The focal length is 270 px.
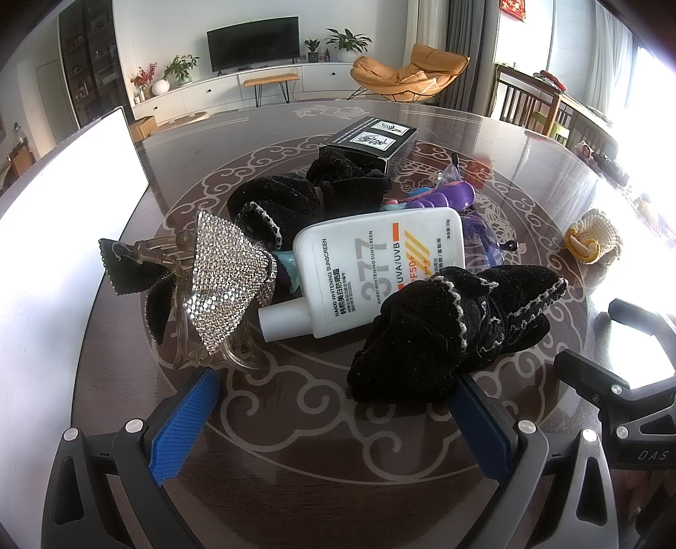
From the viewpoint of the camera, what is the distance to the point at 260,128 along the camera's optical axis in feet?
1.142

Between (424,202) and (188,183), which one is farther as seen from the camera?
(188,183)

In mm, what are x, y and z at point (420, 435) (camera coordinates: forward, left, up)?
(105, -40, -76)

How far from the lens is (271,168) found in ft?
0.850

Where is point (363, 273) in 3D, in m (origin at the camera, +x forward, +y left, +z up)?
(0.114, -0.011, 0.001)

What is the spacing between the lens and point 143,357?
12.6 centimetres

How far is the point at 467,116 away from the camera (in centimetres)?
46.2

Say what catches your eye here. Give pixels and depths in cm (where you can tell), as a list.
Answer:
- rhinestone hair clip [223, 283]
- sunscreen bottle [379, 270]: 11.5 cm

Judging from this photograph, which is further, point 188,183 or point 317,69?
point 317,69

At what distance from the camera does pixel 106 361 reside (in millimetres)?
121

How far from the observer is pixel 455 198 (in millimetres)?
161

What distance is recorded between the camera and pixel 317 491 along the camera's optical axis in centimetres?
8.9

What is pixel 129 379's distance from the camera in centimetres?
11.6

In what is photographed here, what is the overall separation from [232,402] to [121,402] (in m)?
0.079

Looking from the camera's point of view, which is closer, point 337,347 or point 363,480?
point 363,480

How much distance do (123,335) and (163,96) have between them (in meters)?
2.984

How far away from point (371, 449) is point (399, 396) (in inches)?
1.21

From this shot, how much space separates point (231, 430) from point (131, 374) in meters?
0.079
